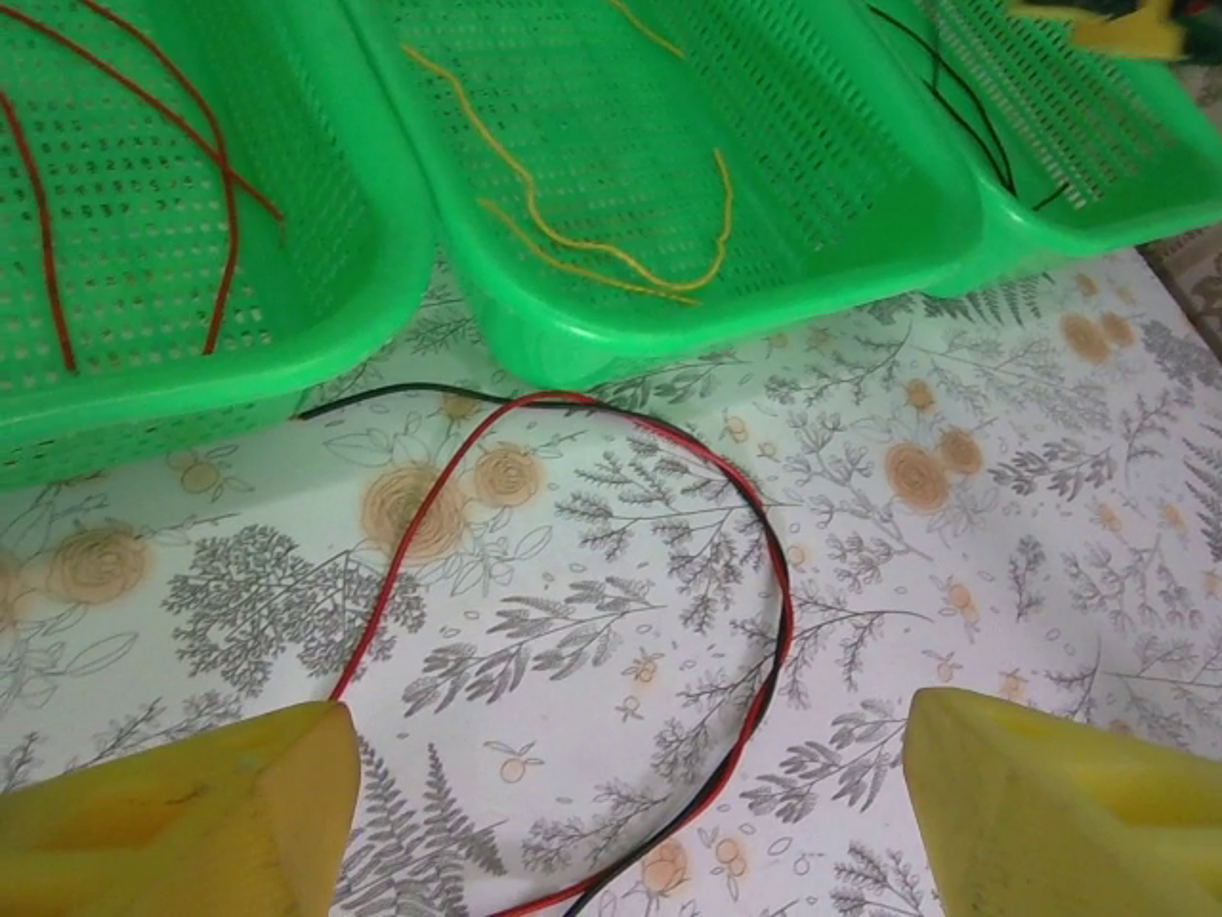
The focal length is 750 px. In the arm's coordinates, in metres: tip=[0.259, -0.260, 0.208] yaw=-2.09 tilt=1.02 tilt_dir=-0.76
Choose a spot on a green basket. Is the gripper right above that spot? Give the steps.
Green basket: pixel (860, 209)
Going straight down, the gripper lands at: (428, 826)
Error right in the picture ~ 0.180 m
Error up in the picture ~ 0.292 m
Picture right, in the arm's axes = (cos(yaw), sin(yaw)) = (cos(-2.09), sin(-2.09)) = (-0.496, -0.868)
Picture up, in the arm's axes = (-sin(yaw), cos(yaw)) = (0.868, -0.496)
Move = error right * picture right + error up * picture up = 0.180 * (-0.496, -0.868) + 0.292 * (0.868, -0.496) = (0.164, -0.301) m
Target = tip + move = (0.259, -0.260) + (0.164, -0.301) = (0.423, -0.561) m
Length of the move = sqrt(0.164**2 + (-0.301)**2) = 0.343 m
Lined up (within 0.02 m)? 0.343 >= 0.02, so no
